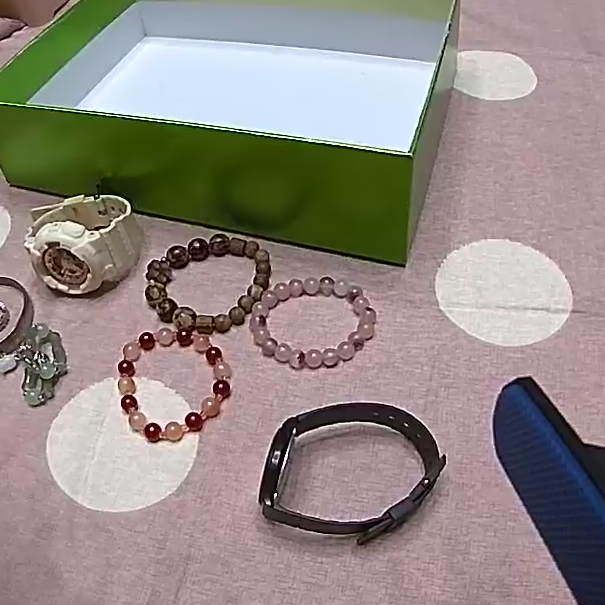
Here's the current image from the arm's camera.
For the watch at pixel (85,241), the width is 6.2cm.
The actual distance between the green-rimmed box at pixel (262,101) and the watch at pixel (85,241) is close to 18.4cm.
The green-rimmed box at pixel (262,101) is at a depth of 43.7cm.
